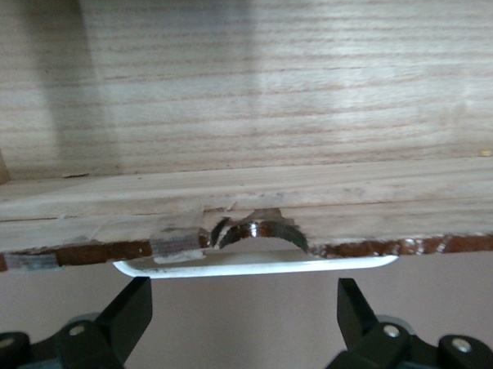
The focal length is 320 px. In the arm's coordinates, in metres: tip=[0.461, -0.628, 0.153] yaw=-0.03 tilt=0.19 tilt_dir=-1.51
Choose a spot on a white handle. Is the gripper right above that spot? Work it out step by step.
White handle: pixel (254, 264)
Where the gripper would land: (246, 255)
Error right in the picture ~ 0.006 m
Error up in the picture ~ 0.024 m (measured parallel to the ground, though from here the point appears below the landing spot)
Picture right, in the arm's axes = (cos(yaw), sin(yaw)) = (cos(-0.03), sin(-0.03)) = (1.000, -0.030)
Picture up, in the arm's axes = (-sin(yaw), cos(yaw)) = (0.030, 1.000)
Move = error right * picture right + error up * picture up = 0.006 * (1.000, -0.030) + 0.024 * (0.030, 1.000) = (0.007, 0.024) m
Target = tip + move = (0.461, -0.628) + (0.007, 0.024) = (0.468, -0.604) m
Distance to move = sqrt(0.007**2 + 0.024**2) = 0.025 m
Lined up (within 0.02 m)? 0.025 >= 0.02, so no
